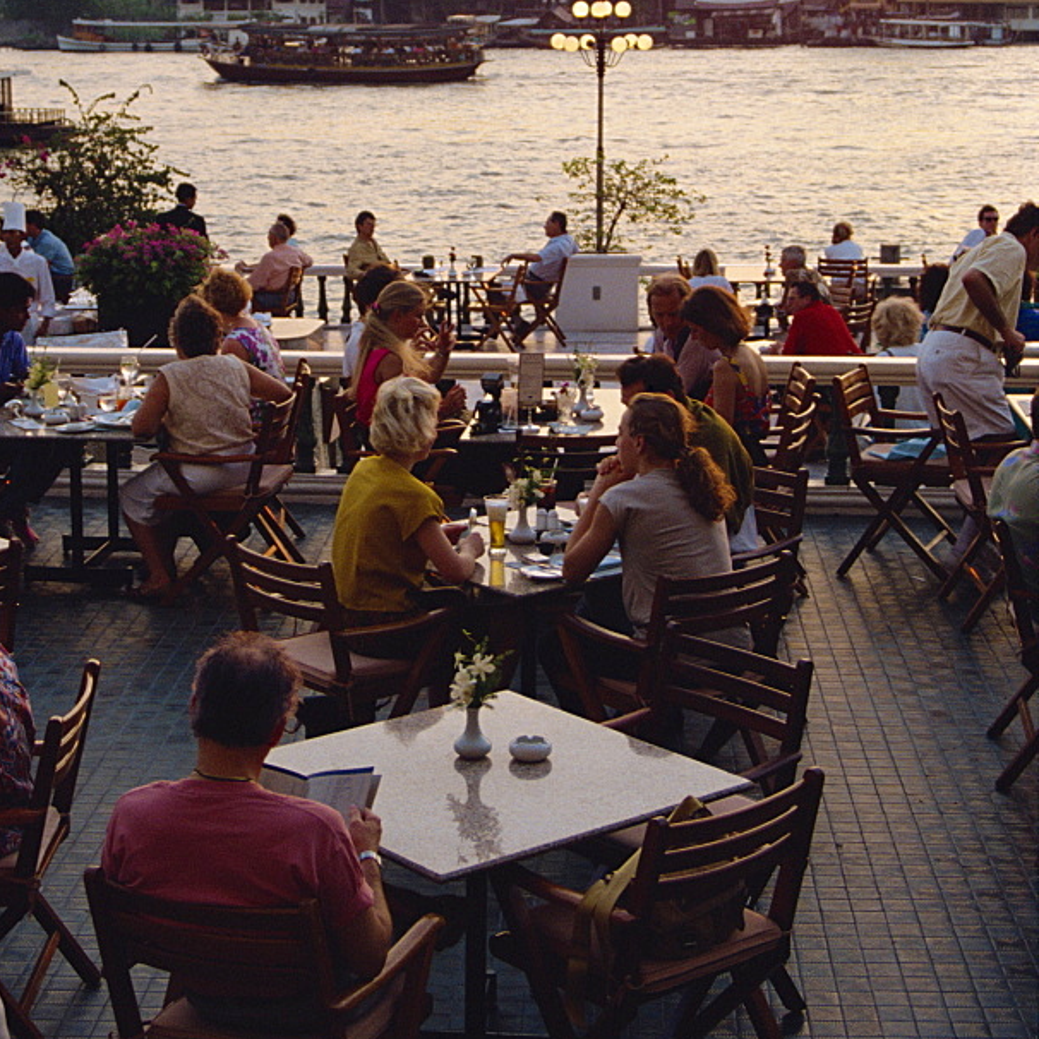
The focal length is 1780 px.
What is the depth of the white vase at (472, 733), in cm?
358.6
